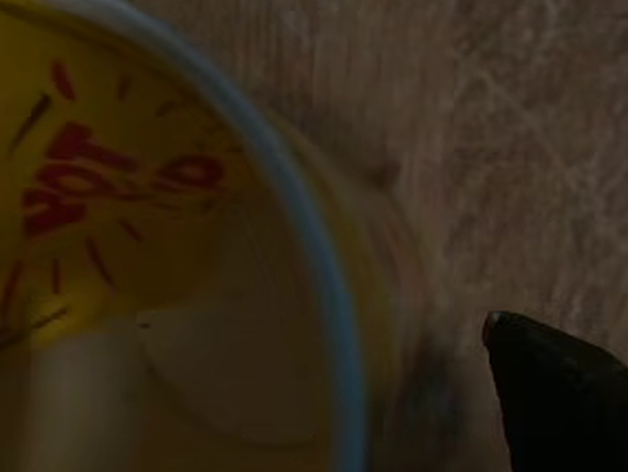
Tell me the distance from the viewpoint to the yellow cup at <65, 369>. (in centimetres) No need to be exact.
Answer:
18 cm.
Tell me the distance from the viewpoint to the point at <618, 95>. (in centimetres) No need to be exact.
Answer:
18 cm.
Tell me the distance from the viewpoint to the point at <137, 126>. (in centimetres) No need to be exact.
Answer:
14 cm.
